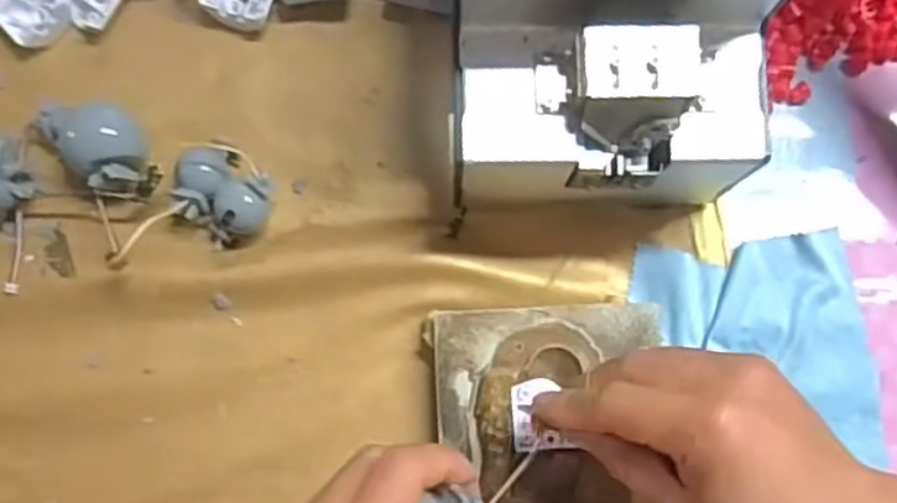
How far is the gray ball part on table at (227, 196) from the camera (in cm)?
38.1
